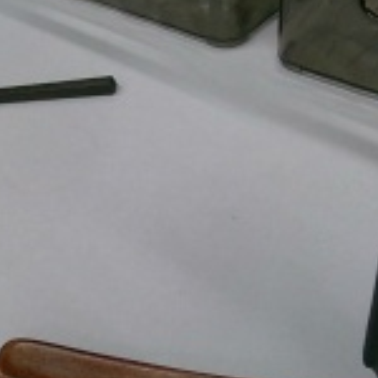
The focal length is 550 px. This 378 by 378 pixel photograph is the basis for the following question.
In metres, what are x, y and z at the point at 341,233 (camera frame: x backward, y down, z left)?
(-0.178, 0.014, -0.046)

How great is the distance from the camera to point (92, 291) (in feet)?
0.557

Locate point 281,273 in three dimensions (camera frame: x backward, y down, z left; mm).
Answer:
(-169, 25, -27)

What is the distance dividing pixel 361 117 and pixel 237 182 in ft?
0.174

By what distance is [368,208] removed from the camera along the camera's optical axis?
0.184 metres

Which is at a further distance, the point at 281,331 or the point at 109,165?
the point at 109,165

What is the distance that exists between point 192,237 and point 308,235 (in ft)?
0.118

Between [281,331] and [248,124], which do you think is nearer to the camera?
[281,331]

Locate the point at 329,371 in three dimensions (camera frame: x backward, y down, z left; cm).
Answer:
(-14.7, 4.8, -3.6)

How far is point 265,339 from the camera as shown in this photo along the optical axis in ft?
0.507

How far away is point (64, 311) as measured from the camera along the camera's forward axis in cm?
16.5

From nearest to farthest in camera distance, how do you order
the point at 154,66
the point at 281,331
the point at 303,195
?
the point at 281,331 → the point at 303,195 → the point at 154,66

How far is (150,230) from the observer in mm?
185

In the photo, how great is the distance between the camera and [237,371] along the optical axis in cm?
14.8

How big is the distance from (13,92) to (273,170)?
4.88 inches

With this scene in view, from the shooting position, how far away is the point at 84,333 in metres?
0.159

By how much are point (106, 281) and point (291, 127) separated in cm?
9.1

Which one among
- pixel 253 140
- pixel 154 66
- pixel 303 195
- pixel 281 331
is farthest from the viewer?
pixel 154 66

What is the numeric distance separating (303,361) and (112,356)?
0.051m

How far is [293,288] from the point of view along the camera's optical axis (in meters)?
0.165

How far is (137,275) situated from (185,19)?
133 millimetres

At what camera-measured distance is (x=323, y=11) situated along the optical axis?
21.0 centimetres

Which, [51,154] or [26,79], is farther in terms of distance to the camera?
[26,79]
